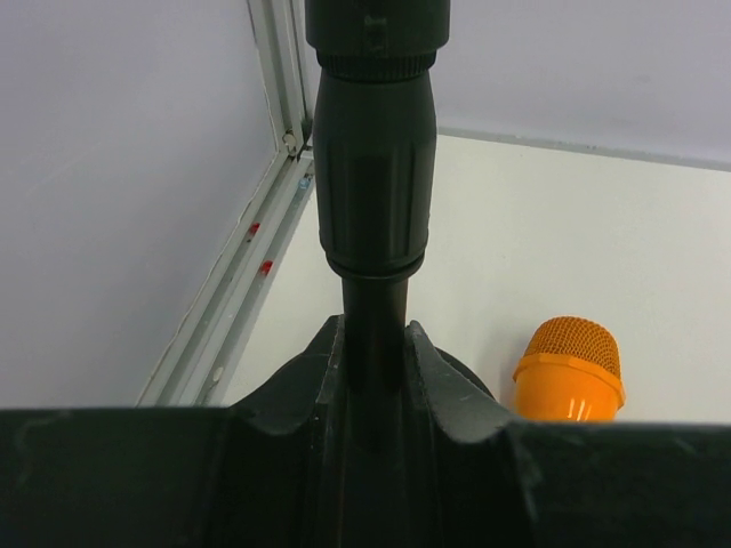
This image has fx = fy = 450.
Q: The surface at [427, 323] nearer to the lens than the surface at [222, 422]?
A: no
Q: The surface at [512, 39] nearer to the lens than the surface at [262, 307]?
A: no
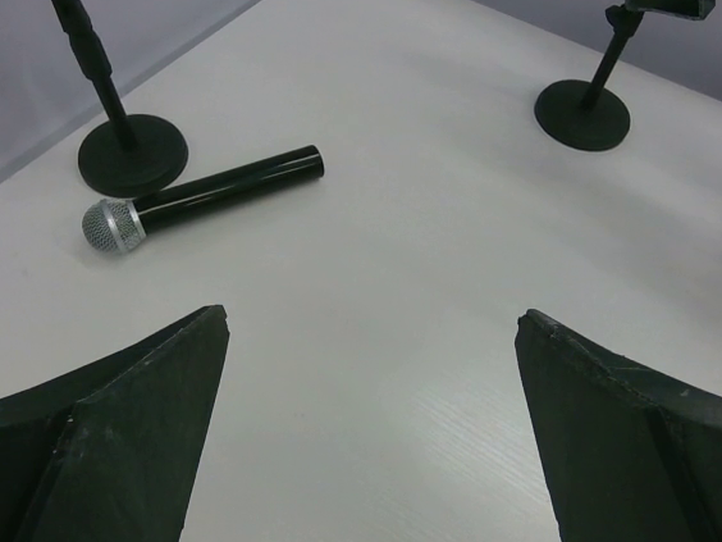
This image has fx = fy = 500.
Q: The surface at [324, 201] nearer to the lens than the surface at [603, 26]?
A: yes
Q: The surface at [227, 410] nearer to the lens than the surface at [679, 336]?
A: yes
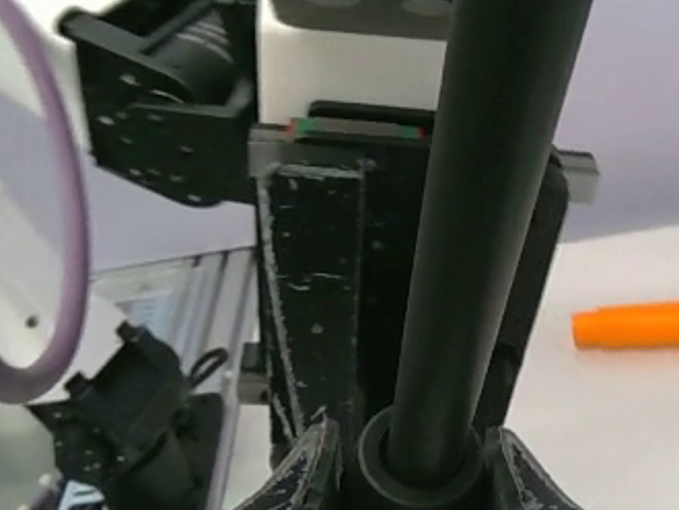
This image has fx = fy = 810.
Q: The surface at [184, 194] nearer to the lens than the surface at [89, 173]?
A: yes
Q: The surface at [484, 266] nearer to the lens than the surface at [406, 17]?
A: yes
